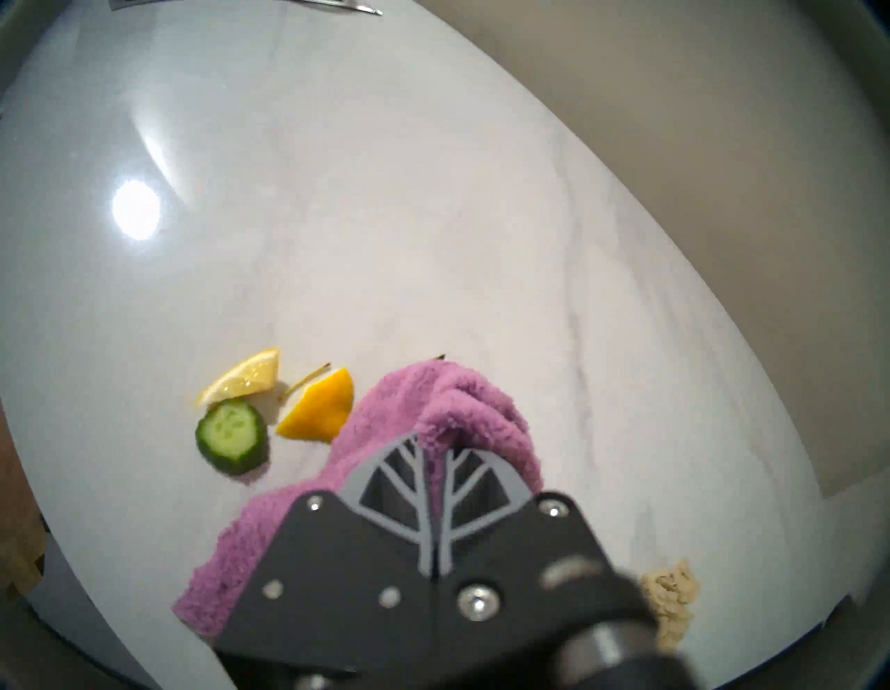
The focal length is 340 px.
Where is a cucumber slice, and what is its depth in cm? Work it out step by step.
Position in the image: (231, 435)
Edge pixels: (199, 451), (266, 424)
Size in pixels = sqrt((266 - 199)^2 + (451 - 424)^2) = 72 px
Actual size ≈ 2.7 cm
Distance = focal length * actual size / size in pixels = 340 * 2.7 / 72 = 12.8 cm
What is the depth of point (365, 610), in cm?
4.7
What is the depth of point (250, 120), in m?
0.22
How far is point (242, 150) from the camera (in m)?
0.20
